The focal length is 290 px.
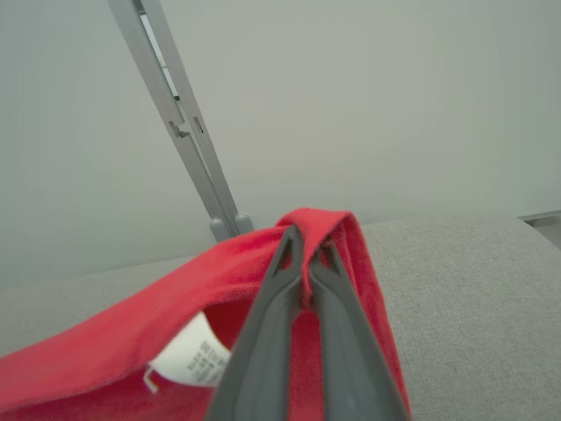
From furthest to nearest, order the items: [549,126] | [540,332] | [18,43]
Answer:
[549,126] → [18,43] → [540,332]

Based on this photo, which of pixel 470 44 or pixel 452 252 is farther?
pixel 470 44

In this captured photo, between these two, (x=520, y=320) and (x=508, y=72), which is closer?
(x=520, y=320)

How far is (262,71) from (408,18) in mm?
276

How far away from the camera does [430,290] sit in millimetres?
335

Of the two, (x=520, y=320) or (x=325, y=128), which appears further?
(x=325, y=128)

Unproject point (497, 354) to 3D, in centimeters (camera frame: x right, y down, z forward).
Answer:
(21.3, 14.2, 26.6)

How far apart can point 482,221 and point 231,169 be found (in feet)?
1.644

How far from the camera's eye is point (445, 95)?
1.855 feet

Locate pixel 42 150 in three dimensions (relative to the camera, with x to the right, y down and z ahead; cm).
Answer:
(-51.2, -12.9, 63.2)

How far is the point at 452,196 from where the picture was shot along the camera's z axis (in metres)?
0.715

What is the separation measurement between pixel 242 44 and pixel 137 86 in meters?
0.218

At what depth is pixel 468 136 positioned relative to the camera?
0.619 metres

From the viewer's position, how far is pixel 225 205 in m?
0.731

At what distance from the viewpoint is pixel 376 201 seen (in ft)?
2.374

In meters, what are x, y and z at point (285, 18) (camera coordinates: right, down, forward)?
(0.009, -0.331, 0.490)

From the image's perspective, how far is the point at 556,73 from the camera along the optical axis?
0.534 m

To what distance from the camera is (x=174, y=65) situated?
536 millimetres

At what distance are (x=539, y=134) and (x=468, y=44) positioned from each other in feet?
0.973

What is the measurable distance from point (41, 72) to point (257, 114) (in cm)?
40.5

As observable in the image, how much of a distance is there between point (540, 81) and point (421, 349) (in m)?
0.623

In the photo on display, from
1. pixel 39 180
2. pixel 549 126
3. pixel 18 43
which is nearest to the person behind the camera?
pixel 18 43

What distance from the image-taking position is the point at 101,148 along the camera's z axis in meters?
0.633
